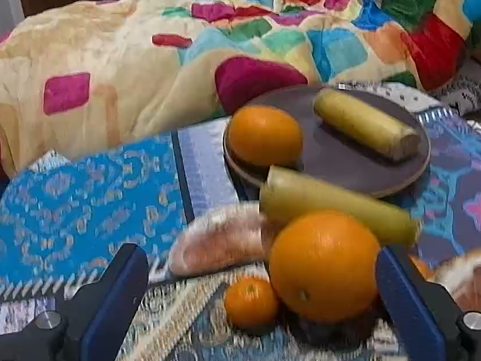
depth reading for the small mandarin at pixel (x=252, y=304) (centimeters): 19.0
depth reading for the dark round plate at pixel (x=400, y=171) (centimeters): 29.2
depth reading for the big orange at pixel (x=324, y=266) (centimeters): 17.0
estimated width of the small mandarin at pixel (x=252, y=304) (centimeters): 3.3
